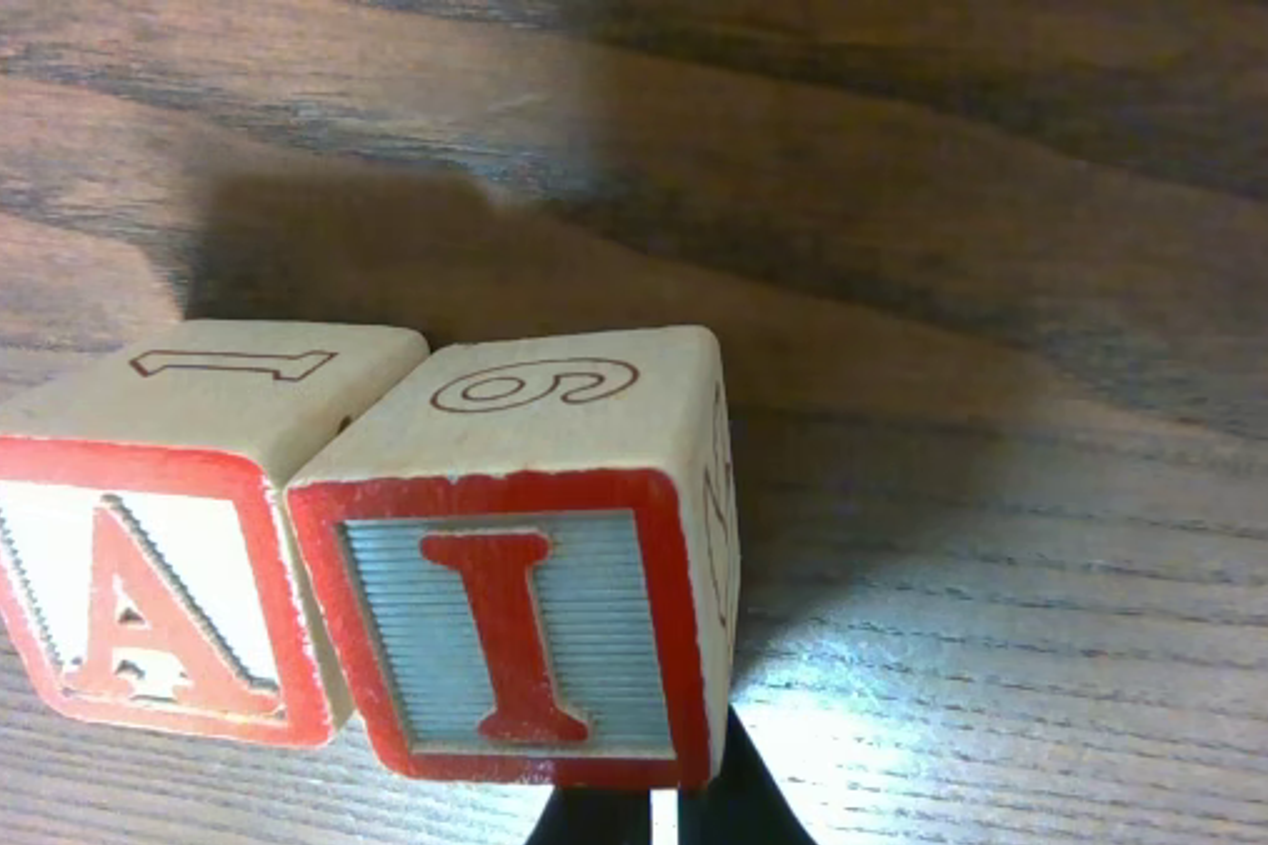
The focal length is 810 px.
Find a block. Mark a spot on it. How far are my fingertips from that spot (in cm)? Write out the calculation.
Where the fingertips would meet: pixel (638, 744), depth ≈ 9.5 cm
Block: pixel (516, 511), depth ≈ 5.6 cm
Forward = object depth - fingertip depth = 5.6 - 9.5 = -3.9 cm
Right of the fingertips ≈ -0.8 cm
Down from the fingertips ≈ -3.0 cm
Distance = sqrt(forward^2 + right^2 + down^2) = sqrt((-3.9)^2 + (-0.8)^2 + (-3.0)^2) = 5.0 cm
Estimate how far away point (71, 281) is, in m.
0.09
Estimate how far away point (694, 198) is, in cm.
7.4
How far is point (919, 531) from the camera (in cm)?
8.5
